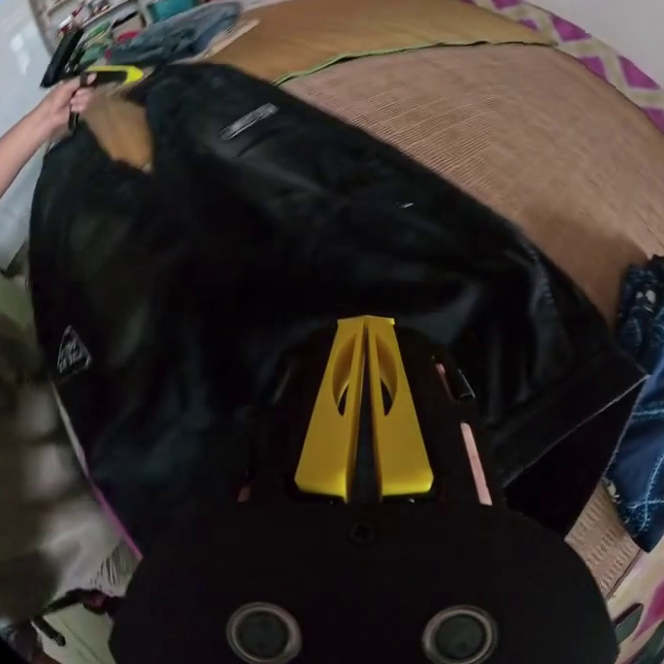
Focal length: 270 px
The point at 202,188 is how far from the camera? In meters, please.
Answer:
0.432 metres
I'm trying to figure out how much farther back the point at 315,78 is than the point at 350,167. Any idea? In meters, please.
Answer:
0.130 metres
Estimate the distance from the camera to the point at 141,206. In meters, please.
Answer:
0.422 metres
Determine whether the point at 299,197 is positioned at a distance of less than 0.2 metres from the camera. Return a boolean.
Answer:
false
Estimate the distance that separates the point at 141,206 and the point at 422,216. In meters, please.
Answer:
0.507 metres
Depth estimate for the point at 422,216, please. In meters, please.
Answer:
0.381 metres
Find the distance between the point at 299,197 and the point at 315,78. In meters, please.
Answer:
0.491 metres
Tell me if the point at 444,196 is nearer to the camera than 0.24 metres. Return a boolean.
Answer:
false
